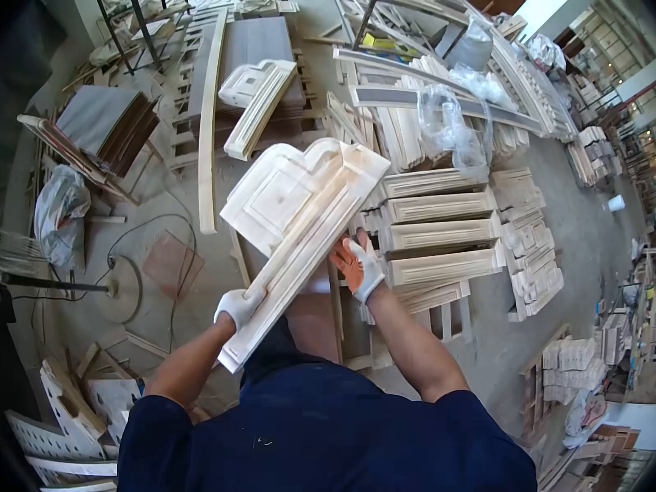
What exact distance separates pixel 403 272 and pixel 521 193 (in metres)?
1.481

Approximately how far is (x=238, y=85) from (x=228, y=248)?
2.764 feet

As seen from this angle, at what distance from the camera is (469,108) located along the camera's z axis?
1091mm

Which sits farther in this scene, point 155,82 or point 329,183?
point 155,82

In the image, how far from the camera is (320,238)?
54.3cm

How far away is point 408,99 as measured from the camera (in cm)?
97.0

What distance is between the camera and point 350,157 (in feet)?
1.864

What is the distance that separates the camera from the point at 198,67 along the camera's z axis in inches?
40.76

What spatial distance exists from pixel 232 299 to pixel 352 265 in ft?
0.906

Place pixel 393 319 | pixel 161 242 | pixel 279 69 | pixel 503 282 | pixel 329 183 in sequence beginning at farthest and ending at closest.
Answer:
pixel 503 282 > pixel 161 242 > pixel 279 69 > pixel 329 183 > pixel 393 319

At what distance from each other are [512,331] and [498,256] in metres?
0.935

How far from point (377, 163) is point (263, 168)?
276 millimetres

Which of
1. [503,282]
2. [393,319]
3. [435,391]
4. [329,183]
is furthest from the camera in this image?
[503,282]

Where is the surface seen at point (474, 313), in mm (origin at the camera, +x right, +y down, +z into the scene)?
(1047, 491, 1551)

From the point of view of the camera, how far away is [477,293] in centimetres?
159.7

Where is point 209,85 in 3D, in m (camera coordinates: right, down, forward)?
(-0.601, -0.795, 0.977)

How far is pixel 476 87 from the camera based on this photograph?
1064 mm

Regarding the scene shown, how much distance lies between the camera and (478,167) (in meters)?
1.008

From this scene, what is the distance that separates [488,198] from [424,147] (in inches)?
17.33

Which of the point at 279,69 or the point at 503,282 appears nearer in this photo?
the point at 279,69

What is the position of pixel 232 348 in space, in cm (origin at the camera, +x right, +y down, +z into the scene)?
(-22.3, 23.9, 52.7)

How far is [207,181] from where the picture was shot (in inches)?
35.43

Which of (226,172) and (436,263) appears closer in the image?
(436,263)
